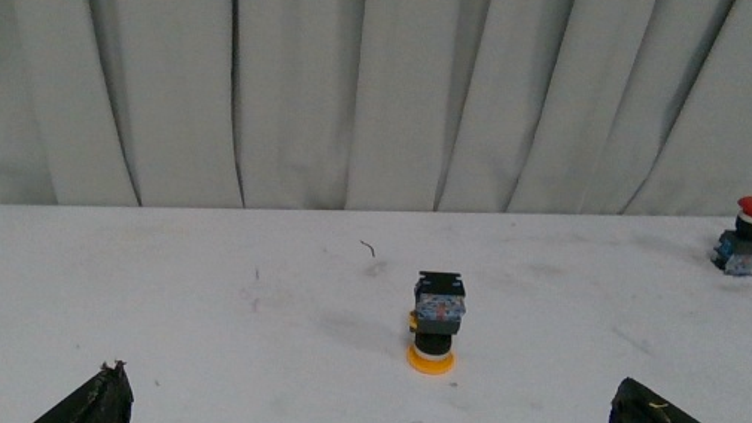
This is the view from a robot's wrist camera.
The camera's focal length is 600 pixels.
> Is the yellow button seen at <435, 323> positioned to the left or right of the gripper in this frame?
Right, that's it.
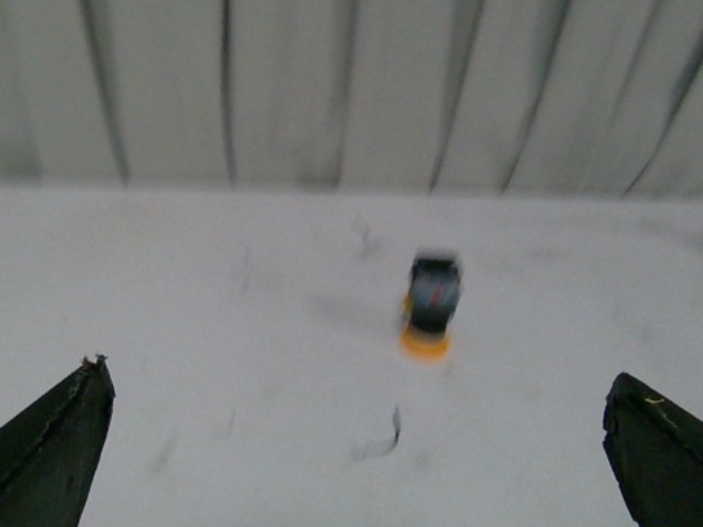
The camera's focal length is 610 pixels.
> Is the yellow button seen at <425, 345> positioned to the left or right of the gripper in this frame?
Right, that's it.
